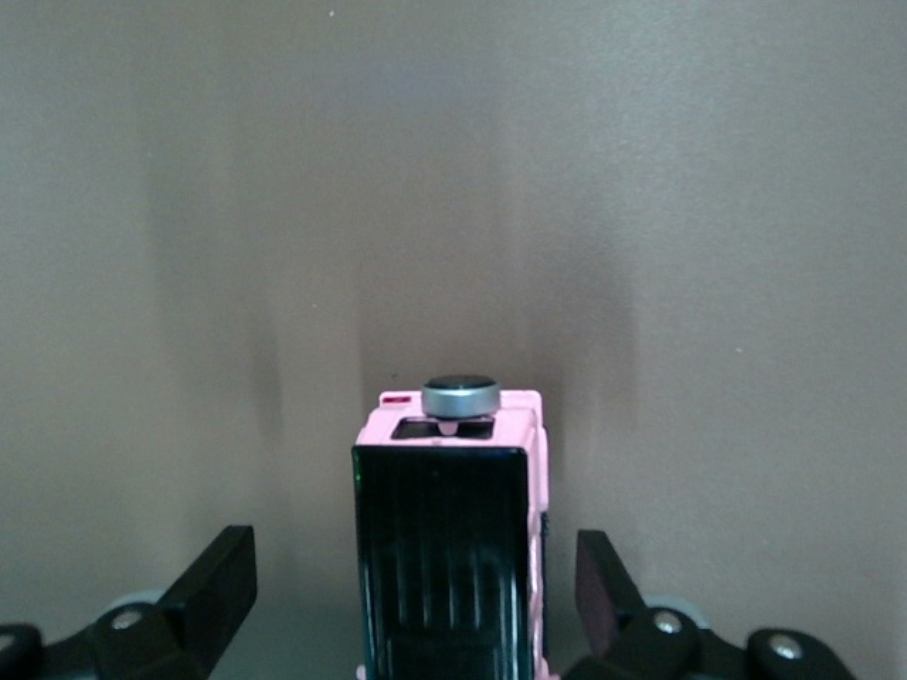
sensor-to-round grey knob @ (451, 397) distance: 5.3 in
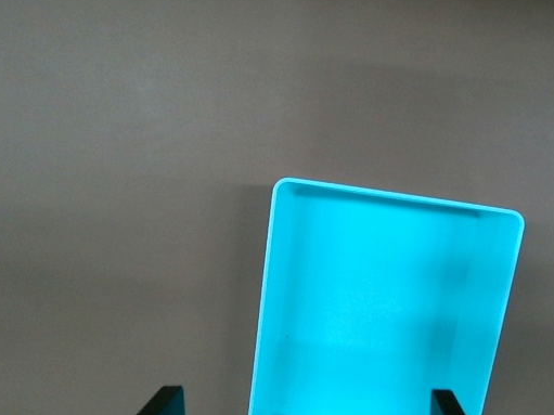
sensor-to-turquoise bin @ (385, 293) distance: 19.6 in
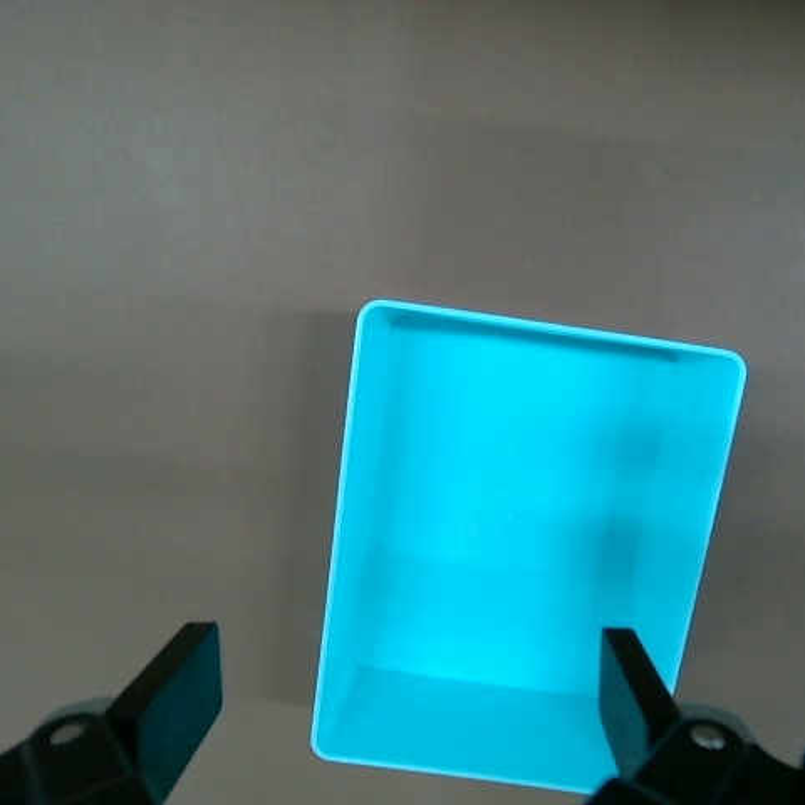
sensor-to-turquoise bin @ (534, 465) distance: 19.6 in
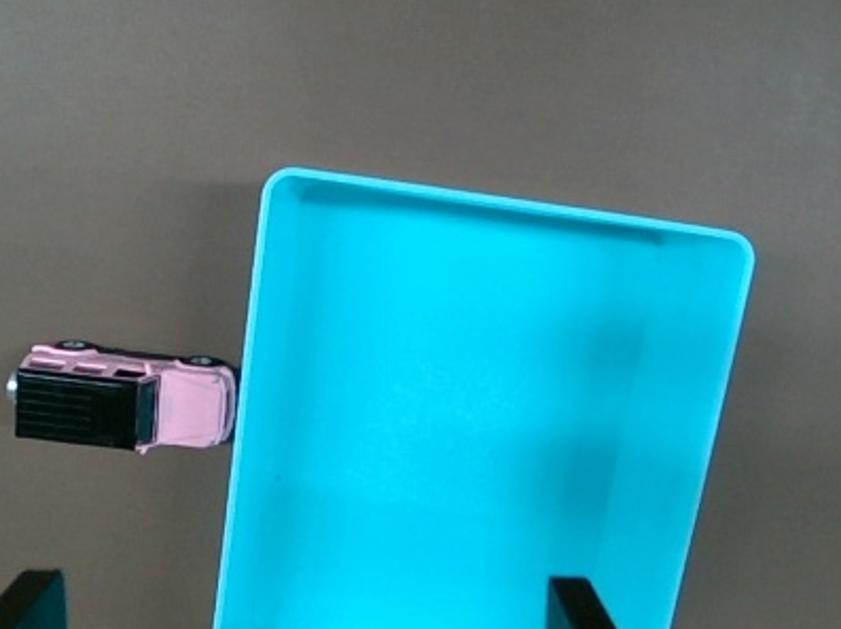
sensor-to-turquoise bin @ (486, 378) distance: 19.5 in
